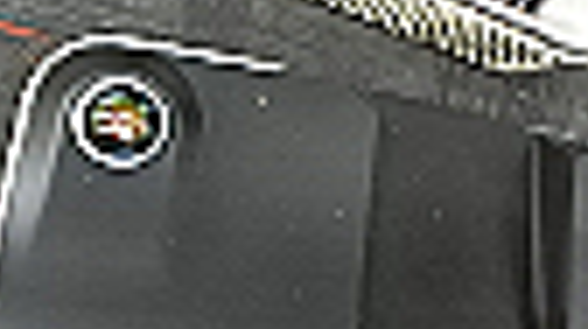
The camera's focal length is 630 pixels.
From this vantage point, how far off is the spot at <570, 73>?
A. 33.2 inches
B. 8.5 inches
C. 16.8 inches
A
How much distance lies between the spot at <570, 73> and the spot at <199, 199>, point to point?
A. 100.2 inches
B. 25.0 inches
C. 50.1 inches
B
From this vantage point, how far off is the spot at <199, 199>?
A. 36.1 inches
B. 16.6 inches
C. 7.7 inches
D. 3.5 inches
B
Please tell me the depth of the spot at <304, 304> as seen from the camera.
A. 9.3 inches
B. 17.1 inches
B
From the camera's point of view, is the spot at <486, 10> or the spot at <80, 227> farther away?
A. the spot at <80, 227>
B. the spot at <486, 10>
B
Measure the spot at <304, 304> to the spot at <430, 199>, straight line.
A. 11.6 inches
B. 5.9 inches
B
Estimate the camera's range to the spot at <430, 199>.
A. 20.4 inches
B. 30.2 inches
A
How far apart, point to point, are the spot at <486, 10> and the spot at <234, 143>?
A. 7.1 inches
B. 12.8 inches
C. 4.0 inches
D. 23.1 inches
B
